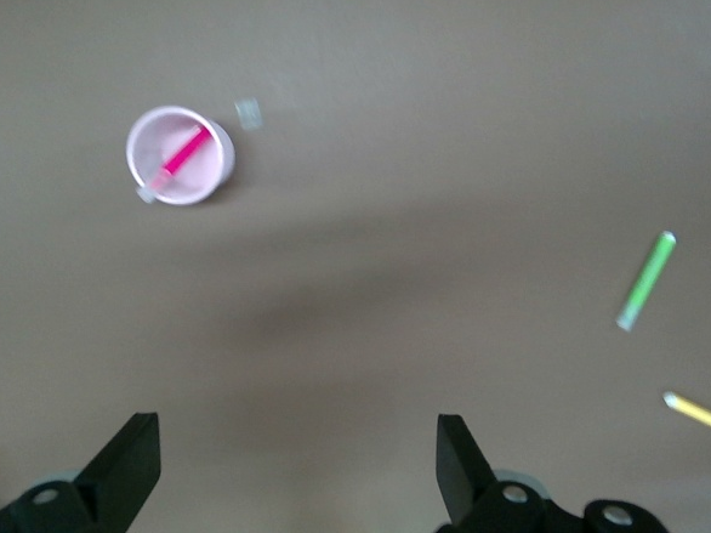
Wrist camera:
Operator: How far is the pink marker seen at (171, 168) displaced sideways from the gripper fingers? Round it. Use a full sentence.
Robot: Lining my fingers up with the pink marker seen at (171, 168) takes a sideways move of 15 centimetres left.
Operator: wrist view, how much up or down to line the jaws with the pink marker seen at (171, 168)? Round it. Use a full sentence.
Robot: In the tool frame, the up-or-down offset from the tool line to the pink marker seen at (171, 168) is 11 centimetres up.
Operator: What's the camera's distance to the pink marker seen at (171, 168)? Round it. Use a full sentence.
Robot: The distance between the lens and the pink marker seen at (171, 168) is 46 centimetres.
